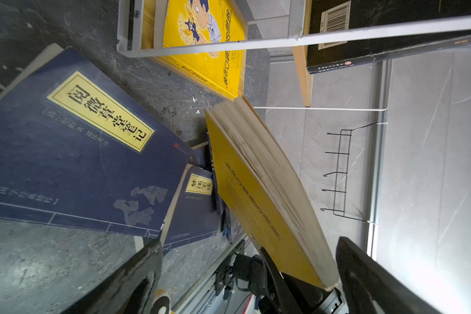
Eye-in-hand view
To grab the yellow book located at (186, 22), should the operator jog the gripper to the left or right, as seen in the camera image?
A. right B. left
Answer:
B
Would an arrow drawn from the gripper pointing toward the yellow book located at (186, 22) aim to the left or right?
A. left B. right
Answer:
A
